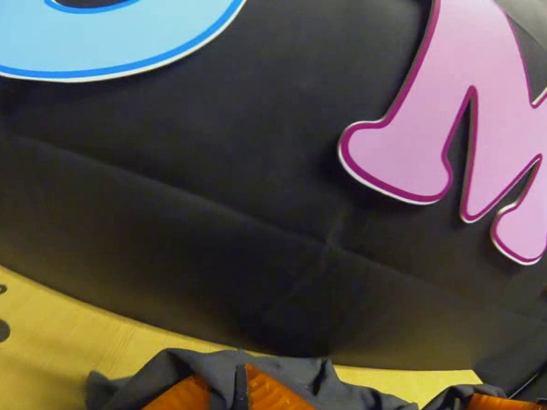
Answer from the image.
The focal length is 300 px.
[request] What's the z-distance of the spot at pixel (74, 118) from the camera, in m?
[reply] 0.193 m.
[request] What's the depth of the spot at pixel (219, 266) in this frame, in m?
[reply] 0.271 m.
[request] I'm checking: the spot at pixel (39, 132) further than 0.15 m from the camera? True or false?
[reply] True.
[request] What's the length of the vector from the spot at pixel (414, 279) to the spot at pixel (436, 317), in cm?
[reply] 10.0 cm.
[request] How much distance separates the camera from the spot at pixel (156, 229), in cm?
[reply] 24.9 cm.
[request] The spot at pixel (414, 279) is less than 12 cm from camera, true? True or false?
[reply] False.
